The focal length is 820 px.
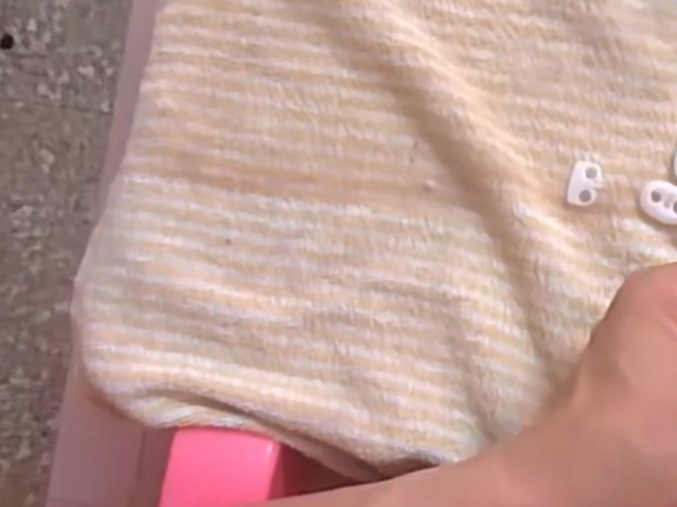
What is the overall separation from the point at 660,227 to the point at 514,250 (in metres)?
0.061

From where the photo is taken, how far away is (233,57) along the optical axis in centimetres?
37.9

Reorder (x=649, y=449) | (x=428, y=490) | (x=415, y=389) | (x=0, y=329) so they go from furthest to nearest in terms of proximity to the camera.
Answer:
(x=0, y=329), (x=415, y=389), (x=428, y=490), (x=649, y=449)

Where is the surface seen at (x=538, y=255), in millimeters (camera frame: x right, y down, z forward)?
(82, 1, 335)

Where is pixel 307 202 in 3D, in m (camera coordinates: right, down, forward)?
(-0.014, -0.022, 0.365)

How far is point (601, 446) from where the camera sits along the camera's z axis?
10.06 inches

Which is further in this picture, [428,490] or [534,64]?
[534,64]

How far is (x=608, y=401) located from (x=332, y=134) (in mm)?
171

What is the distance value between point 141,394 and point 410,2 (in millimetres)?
208

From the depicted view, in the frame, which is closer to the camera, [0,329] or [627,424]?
[627,424]

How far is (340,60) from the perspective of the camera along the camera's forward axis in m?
0.369

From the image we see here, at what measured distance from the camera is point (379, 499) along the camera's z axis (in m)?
0.286

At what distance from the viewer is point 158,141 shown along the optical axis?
379 millimetres

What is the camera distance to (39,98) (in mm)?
955

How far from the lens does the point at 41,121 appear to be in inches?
37.27

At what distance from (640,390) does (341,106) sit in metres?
0.181

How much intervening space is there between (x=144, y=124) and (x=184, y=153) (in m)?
0.023

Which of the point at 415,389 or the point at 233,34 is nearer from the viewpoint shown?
the point at 415,389

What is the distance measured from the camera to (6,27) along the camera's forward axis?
0.976m

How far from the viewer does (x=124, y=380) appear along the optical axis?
0.364 metres

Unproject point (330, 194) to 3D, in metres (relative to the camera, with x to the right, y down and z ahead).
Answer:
(-0.003, -0.026, 0.363)

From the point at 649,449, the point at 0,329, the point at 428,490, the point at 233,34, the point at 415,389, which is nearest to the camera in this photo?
the point at 649,449

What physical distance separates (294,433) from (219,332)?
0.056 metres
